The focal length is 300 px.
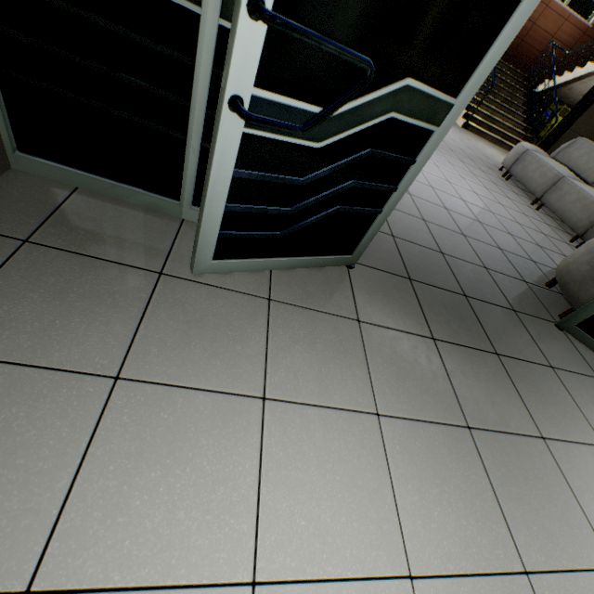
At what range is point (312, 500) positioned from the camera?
3.13 ft

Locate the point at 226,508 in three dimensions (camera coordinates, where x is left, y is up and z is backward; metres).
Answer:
(0.20, -0.61, -0.86)

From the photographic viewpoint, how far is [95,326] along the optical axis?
1056mm

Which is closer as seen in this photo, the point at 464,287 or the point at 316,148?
the point at 316,148

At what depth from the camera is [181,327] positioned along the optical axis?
118 centimetres

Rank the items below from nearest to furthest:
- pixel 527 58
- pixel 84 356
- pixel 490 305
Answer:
pixel 84 356 → pixel 490 305 → pixel 527 58

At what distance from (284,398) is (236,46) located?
3.65 feet

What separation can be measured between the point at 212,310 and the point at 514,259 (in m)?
3.27

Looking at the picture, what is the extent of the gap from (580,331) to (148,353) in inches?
121

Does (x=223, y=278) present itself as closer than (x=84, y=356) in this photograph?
No

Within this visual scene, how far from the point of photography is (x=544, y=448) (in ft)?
4.90

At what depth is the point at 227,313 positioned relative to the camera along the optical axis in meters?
1.31

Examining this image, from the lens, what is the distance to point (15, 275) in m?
1.07

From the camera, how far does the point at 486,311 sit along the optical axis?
7.16ft

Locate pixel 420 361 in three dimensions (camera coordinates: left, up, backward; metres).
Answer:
(-0.65, -0.34, -1.57)

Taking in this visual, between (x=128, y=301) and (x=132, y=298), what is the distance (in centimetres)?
2

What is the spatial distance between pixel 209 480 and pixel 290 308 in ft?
2.60

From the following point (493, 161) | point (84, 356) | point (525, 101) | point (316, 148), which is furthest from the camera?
point (525, 101)

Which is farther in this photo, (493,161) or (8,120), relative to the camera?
(493,161)

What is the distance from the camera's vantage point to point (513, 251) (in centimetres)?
329

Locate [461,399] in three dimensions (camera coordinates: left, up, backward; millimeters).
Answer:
(-832, -518, -1500)

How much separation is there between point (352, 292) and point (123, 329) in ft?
3.80

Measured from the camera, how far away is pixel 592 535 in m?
1.26
